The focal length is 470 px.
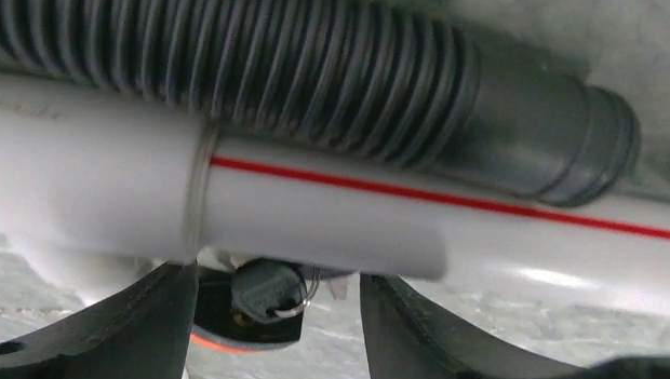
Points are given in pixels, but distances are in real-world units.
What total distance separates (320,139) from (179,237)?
0.113 feet

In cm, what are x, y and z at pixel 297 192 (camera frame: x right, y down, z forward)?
(-0.7, 0.1, 9.0)

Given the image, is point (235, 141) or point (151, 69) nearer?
point (151, 69)

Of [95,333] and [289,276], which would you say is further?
[289,276]

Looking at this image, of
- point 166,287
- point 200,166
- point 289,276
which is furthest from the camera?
point 289,276

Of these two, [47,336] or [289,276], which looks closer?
[47,336]

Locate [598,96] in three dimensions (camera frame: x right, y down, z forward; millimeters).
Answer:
(43, -15, 80)

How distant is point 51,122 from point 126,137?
0.014m

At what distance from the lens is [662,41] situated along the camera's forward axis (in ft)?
0.276

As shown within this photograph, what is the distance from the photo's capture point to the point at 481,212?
0.094 m

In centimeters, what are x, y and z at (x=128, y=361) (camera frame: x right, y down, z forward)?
(-3.9, 3.2, 8.3)

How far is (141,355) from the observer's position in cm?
9.1

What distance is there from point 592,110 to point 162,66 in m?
0.067

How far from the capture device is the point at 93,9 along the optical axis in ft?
0.204

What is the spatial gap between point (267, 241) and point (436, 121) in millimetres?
41

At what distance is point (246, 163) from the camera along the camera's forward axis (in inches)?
3.47

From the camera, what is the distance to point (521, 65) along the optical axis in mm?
76

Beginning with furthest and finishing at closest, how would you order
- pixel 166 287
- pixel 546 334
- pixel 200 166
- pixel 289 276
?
pixel 546 334, pixel 289 276, pixel 166 287, pixel 200 166

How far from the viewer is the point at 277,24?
0.067 meters

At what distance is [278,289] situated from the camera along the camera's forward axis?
142 mm

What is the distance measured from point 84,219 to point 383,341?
69mm

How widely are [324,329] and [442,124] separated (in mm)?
176

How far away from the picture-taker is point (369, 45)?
69 mm
